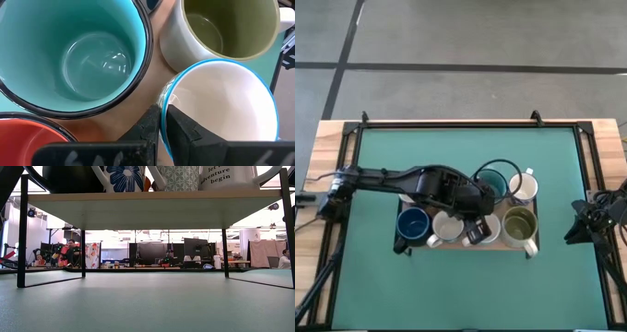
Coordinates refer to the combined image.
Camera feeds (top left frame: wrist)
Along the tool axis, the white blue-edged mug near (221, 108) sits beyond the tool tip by 1.2 inches.
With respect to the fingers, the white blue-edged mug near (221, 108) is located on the right.
